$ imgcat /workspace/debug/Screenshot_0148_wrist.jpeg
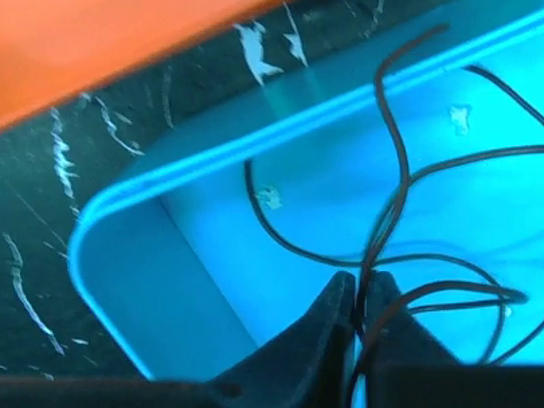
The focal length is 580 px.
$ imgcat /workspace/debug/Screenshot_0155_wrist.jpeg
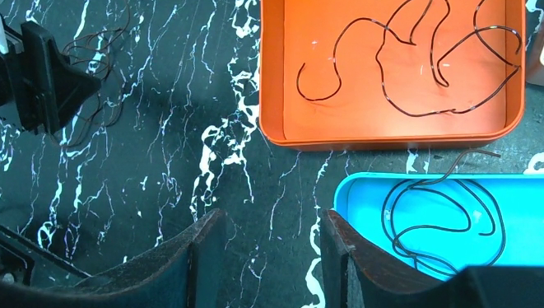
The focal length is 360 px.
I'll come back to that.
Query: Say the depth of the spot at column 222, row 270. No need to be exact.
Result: 35 cm
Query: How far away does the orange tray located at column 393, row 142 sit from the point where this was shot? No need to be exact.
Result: 25 cm
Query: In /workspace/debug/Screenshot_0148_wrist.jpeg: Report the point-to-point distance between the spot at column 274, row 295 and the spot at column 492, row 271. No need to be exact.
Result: 8 cm
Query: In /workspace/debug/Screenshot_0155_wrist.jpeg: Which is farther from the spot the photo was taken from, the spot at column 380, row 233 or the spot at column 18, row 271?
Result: the spot at column 18, row 271
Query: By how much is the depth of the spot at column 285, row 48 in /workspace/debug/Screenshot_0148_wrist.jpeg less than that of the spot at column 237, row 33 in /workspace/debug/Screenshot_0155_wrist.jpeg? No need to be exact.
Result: 19 cm
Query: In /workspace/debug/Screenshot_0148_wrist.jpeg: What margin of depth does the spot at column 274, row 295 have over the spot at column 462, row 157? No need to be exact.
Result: 4 cm
